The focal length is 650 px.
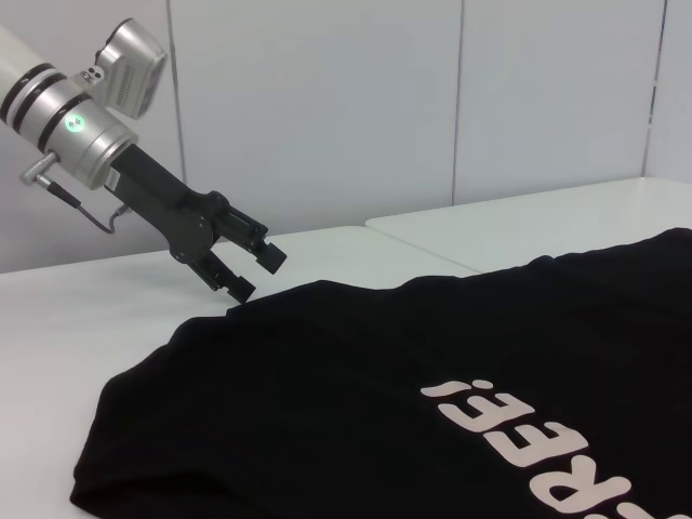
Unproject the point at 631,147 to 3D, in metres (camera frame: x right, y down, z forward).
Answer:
(0.490, -0.198, 1.159)

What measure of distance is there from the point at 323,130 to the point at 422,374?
516 millimetres

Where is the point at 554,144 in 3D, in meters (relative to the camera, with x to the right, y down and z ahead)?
(0.329, -0.190, 1.076)

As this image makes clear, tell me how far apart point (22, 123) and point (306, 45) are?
0.419 metres

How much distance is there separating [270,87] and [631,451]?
63.0 centimetres

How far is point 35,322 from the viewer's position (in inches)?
22.30

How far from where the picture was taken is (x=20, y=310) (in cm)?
59.5

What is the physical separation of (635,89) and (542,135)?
206 mm

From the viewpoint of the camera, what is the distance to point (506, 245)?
0.778m

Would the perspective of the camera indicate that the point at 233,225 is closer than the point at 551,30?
Yes

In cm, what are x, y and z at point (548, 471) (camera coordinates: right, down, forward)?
(10.4, 11.2, 35.0)

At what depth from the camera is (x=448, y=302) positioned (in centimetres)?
57.6

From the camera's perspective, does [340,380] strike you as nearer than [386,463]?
No

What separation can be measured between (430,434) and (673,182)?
94.6 cm

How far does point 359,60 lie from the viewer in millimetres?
882

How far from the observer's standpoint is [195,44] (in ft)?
2.581

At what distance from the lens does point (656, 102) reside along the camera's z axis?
3.760 feet

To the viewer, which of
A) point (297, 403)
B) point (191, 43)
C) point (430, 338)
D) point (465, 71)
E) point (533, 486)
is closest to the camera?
point (533, 486)

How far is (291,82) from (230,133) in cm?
10.3

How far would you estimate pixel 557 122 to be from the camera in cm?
106.7

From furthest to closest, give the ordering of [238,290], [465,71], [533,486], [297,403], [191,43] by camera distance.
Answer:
[465,71], [191,43], [238,290], [297,403], [533,486]

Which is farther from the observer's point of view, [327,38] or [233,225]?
[327,38]

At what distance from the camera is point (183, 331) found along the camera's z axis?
0.504 m
